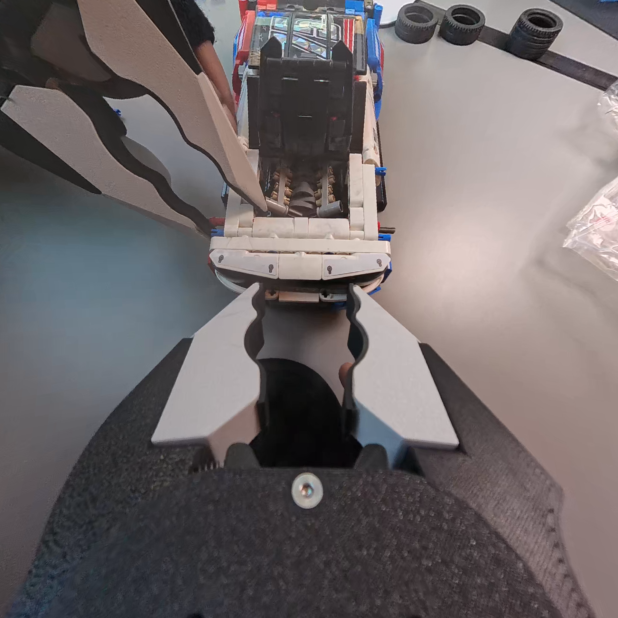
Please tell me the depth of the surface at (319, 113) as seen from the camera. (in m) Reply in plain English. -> 0.146 m or so.
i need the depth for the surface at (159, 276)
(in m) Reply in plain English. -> Somewhere near 0.184 m.
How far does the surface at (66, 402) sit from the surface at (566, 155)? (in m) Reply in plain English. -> Just about 0.433 m.
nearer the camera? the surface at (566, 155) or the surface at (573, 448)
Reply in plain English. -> I'd say the surface at (573, 448).
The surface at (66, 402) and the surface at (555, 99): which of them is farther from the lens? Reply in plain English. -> The farther one is the surface at (555, 99).
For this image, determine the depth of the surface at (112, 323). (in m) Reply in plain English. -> Roughly 0.172 m.
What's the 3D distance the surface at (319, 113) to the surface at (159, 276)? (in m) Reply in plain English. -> That's roughly 0.147 m.
